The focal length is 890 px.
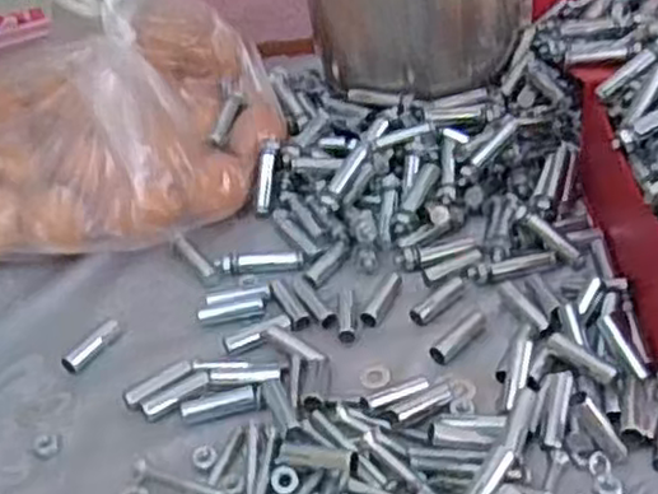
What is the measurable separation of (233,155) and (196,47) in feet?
0.325

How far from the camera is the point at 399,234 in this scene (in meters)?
0.567

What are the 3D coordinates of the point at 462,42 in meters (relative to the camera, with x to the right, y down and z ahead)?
(0.098, -0.149, 0.645)

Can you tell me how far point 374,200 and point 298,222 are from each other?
0.176ft

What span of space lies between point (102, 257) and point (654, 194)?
1.138ft

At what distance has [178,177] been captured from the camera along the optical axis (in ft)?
1.836

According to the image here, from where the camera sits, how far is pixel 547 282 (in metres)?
0.525

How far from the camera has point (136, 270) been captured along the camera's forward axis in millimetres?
572

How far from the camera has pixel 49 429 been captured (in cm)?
48.1

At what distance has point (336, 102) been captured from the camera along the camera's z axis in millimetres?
667

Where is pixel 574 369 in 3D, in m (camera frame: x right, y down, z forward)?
(0.130, 0.065, 0.468)

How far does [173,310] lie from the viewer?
53.9cm

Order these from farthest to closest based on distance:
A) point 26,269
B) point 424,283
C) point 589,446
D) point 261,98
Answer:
point 261,98
point 26,269
point 424,283
point 589,446

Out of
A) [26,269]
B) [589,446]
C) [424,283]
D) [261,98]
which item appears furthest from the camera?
[261,98]

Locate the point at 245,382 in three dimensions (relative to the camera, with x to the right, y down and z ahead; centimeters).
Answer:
(-4.6, 7.4, 48.5)

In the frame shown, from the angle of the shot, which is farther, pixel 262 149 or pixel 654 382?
pixel 262 149

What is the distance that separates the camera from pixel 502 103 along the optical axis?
0.637 metres

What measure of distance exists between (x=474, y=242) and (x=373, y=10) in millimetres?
191

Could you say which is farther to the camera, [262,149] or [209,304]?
[262,149]

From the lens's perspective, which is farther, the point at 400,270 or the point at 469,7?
the point at 469,7

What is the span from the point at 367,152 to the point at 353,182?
2.3 centimetres

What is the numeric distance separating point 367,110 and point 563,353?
0.826ft

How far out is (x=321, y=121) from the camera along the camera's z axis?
0.646 metres
